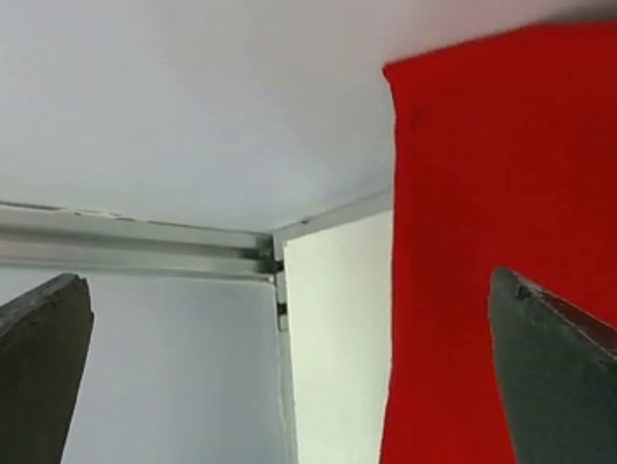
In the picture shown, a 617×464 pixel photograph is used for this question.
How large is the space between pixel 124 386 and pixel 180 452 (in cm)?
5.8

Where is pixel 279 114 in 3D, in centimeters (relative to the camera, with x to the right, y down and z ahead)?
(-1.2, -4.8, 27.7)

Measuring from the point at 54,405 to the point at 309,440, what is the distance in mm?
312

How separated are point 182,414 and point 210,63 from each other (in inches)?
11.26

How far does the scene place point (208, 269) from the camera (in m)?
0.47

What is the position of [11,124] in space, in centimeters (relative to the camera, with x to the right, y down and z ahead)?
(-11.8, -4.3, 26.4)

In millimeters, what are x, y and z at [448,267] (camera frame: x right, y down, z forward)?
(51, 13, 249)

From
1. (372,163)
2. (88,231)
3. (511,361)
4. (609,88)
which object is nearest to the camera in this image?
(511,361)

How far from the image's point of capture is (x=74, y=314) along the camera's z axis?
13.6 centimetres

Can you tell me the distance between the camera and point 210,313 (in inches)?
18.81

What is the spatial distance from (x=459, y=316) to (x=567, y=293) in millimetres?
39

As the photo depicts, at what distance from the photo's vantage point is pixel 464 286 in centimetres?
24.7

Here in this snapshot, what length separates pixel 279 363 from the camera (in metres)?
0.50

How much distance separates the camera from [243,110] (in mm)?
270

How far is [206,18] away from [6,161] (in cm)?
15.3

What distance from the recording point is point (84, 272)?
1.371ft

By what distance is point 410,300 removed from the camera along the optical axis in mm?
252

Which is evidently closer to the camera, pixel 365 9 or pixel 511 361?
pixel 511 361

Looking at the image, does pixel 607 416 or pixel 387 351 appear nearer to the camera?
pixel 607 416

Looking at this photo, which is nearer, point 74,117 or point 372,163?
point 74,117

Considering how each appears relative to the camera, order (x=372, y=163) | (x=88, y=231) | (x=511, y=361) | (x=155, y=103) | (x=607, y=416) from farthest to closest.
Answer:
(x=88, y=231)
(x=372, y=163)
(x=155, y=103)
(x=511, y=361)
(x=607, y=416)

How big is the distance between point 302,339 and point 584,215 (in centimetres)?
24.2

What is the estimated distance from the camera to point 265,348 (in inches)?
19.75
